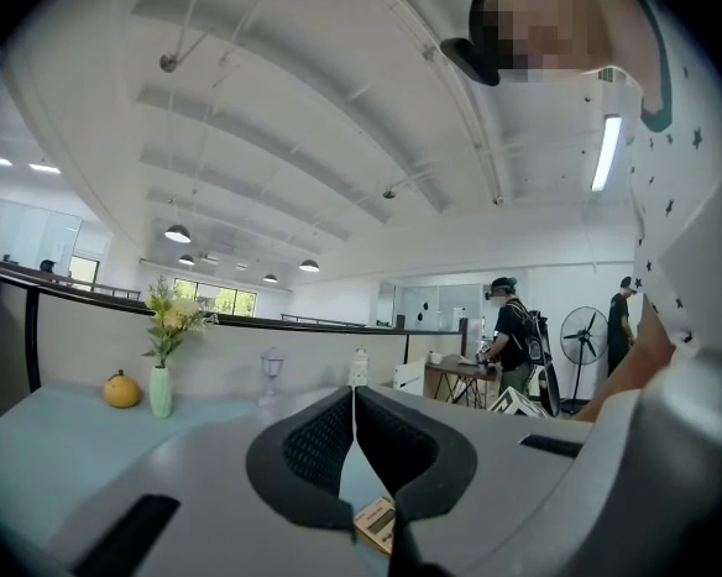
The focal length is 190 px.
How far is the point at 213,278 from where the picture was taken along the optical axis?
4491 millimetres

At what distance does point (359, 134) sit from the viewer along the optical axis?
2.13m

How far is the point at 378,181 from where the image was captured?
3336mm

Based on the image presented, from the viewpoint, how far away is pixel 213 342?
46.1 cm

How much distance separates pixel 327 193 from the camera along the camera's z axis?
372.3cm

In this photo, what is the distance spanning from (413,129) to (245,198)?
3548 mm

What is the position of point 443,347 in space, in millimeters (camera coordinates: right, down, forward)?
(873, 621, 1840)

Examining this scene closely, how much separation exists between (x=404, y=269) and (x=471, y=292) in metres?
1.97

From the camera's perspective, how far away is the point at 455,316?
4638 mm

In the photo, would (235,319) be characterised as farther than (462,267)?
No

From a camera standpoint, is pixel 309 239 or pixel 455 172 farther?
pixel 309 239

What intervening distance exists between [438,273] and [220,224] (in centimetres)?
568.7

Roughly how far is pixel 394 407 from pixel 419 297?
5.64 meters

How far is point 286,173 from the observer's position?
10.261 ft

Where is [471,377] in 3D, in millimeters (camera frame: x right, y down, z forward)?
(832, 655, 1204)

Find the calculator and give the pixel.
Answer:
(376, 523)

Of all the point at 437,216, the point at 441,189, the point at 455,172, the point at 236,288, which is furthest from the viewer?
the point at 236,288

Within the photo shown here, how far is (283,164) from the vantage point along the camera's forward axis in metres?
2.77
